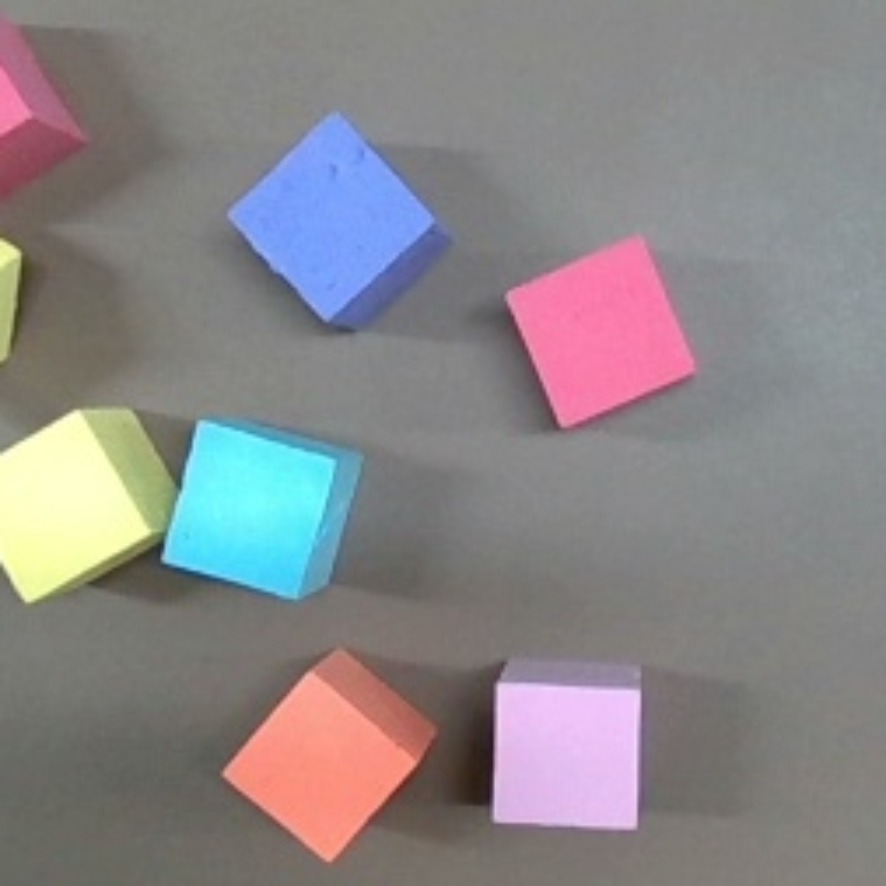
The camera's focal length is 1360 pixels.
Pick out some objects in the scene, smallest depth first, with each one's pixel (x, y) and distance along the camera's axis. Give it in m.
1. blue cube: [330, 218]; 0.535 m
2. pink cube: [600, 330]; 0.540 m
3. blue cube: [257, 506]; 0.550 m
4. pink cube: [565, 733]; 0.555 m
5. orange cube: [341, 744]; 0.557 m

